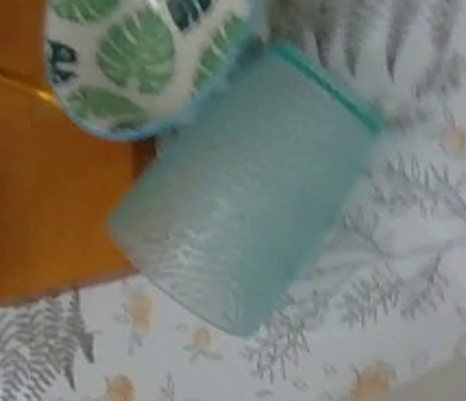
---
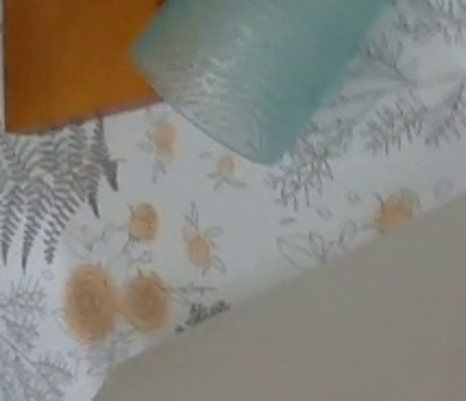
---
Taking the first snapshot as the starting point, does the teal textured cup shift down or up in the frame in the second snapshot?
up
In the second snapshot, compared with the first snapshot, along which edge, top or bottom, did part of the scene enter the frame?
bottom
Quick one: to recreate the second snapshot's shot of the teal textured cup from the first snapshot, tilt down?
yes
